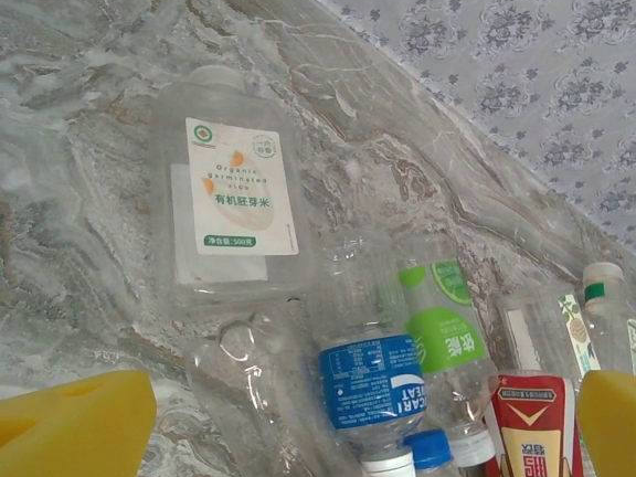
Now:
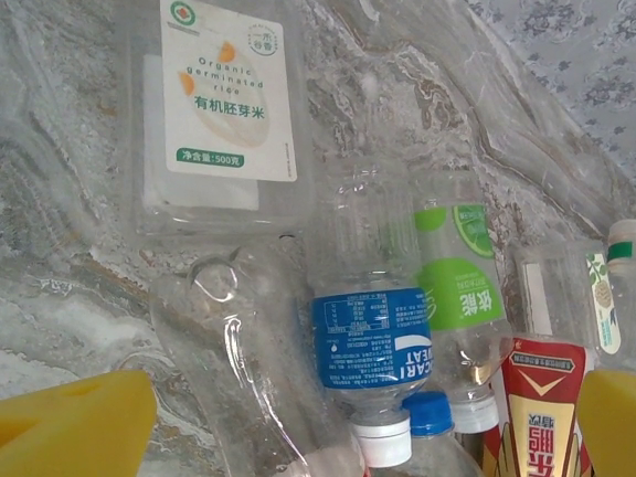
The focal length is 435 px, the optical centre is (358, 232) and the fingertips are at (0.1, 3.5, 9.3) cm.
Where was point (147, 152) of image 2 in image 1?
[178, 241]
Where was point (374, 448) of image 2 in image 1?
out of view
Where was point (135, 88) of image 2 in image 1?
[163, 191]
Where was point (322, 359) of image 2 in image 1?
[331, 404]
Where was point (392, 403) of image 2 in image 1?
[395, 438]
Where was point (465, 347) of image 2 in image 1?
[456, 386]
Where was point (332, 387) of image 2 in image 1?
[342, 427]
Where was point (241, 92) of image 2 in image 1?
[249, 187]
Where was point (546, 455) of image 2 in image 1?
out of view
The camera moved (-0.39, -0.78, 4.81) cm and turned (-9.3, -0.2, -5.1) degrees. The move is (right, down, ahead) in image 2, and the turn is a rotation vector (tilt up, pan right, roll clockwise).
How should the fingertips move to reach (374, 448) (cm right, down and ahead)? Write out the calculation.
Same point in image 1: out of view, so can't triangulate
Estimated depth ≈ 21.5 cm
Right of the camera = (x − centre x) × depth / focal length = (374 − 358) × 21.5 / 435 = 0.8 cm
Down from the camera = (y − centre y) × depth / focal length = (448 − 232) × 21.5 / 435 = 10.7 cm
From the fingertips = (right, down, depth) − fingertips = (0.8, 10.7, 21.5) − (0.1, 3.5, 9.3) = (0.7, 7.2, 12.2) cm
Is that point where the fingertips would close? no
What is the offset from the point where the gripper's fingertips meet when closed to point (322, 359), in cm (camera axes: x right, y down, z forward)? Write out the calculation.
Same point in image 1: (331, 404)
Lens distortion: small
With the camera's turn undone = (331, 404) rotated by (9.3, 0.2, 5.1) degrees = (322, 324)
Parallax in y = 324 − 359 = -35 px
Pixels from centre = 324 − 232 = 92 px
Depth = (focal length × move down − pixels from centre × move ahead) / parallax = (435 × (-0.78) − 92 × 4.81) / (-35) = (-339.3 − 442.52) / (-35) = -781.82 / (-35) = 22.3 cm
Right of the camera = (x − centre x) × depth / focal length = (322 − 358) × 22.3 / 435 = -1.8 cm
Down from the camera = (y − centre y) × depth / focal length = (359 − 232) × 22.3 / 435 = 6.5 cm
From the fingertips = (right, down, depth) − fingertips = (-1.8, 6.5, 22.3) − (0.1, 3.5, 9.3) = (-1.9, 3.0, 13.0) cm
Is that point where the fingertips would close? no
